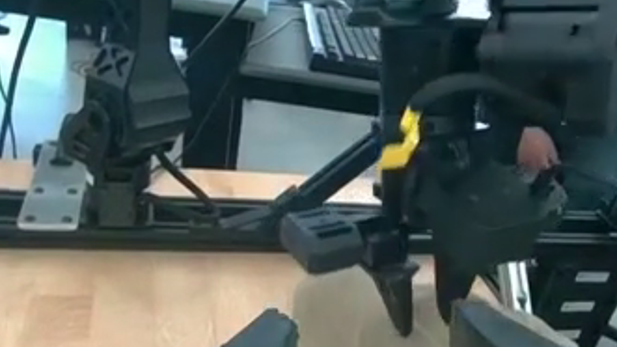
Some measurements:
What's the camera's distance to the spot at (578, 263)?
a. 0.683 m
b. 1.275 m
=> a. 0.683 m
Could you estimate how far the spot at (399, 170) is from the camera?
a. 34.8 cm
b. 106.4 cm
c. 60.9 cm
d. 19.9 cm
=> a. 34.8 cm
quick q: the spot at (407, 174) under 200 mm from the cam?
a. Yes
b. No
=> b. No
